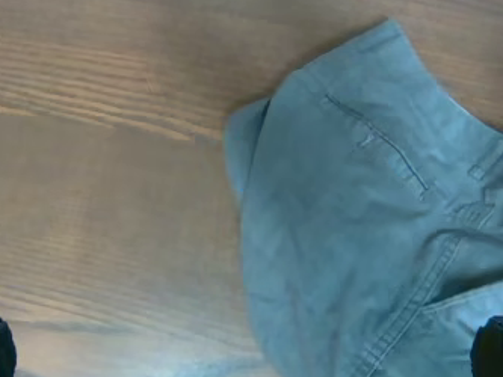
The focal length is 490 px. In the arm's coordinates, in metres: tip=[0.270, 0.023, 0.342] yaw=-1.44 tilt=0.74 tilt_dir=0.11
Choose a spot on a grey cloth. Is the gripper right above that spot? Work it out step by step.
Grey cloth: pixel (402, 245)
Spot straight below the gripper: (235, 320)
Gap right in the picture ≈ 0.141 m
Gap up in the picture ≈ 0.064 m
Picture right, in the arm's axes = (cos(yaw), sin(yaw)) = (cos(-1.44), sin(-1.44)) = (0.130, -0.991)
Picture up, in the arm's axes = (-sin(yaw), cos(yaw)) = (0.991, 0.130)
Move = gap right × picture right + gap up × picture up = 0.141 × (0.130, -0.991) + 0.064 × (0.991, 0.130) = (0.082, -0.131) m
New position = tip + move = (0.270, 0.023) + (0.082, -0.131) = (0.352, -0.108) m
Distance to move = √(0.082² + (-0.131)²) = 0.155 m
Lined up (within 0.02 m)? 0.155 ≥ 0.02, so no
